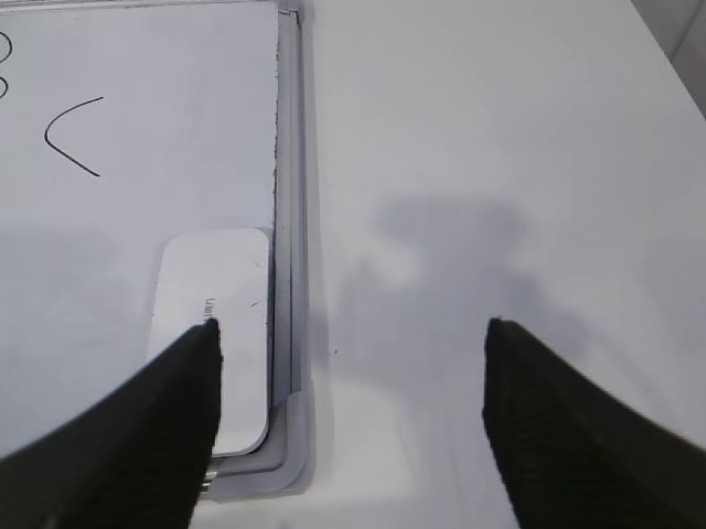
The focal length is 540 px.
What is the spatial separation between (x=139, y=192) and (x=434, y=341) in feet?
0.754

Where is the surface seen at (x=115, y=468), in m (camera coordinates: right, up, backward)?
(-0.031, -0.029, -0.071)

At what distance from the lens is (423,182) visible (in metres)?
0.396

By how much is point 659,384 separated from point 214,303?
256 millimetres

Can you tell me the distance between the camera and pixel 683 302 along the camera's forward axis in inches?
13.44

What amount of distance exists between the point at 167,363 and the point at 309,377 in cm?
22.5

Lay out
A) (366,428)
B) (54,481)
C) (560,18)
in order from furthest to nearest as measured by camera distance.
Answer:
(560,18)
(366,428)
(54,481)

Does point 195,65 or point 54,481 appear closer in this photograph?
point 54,481

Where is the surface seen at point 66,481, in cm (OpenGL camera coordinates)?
(-3.5, -2.8, -6.5)

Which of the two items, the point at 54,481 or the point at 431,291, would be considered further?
the point at 431,291

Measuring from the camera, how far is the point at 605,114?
0.433m

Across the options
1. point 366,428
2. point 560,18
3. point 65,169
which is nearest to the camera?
point 366,428

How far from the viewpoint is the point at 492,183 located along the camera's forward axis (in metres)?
0.395

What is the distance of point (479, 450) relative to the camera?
0.295m

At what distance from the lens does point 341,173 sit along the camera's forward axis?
1.315 feet

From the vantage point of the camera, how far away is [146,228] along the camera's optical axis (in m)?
0.368

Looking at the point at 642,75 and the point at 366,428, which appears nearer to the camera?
the point at 366,428

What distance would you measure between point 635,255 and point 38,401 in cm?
37.4

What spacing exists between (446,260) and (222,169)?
0.175 meters

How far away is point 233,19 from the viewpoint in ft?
1.638

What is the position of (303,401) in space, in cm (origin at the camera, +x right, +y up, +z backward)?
(-2.8, -8.4, -29.1)

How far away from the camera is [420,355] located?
1.066 ft

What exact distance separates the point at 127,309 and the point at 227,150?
13.9 cm
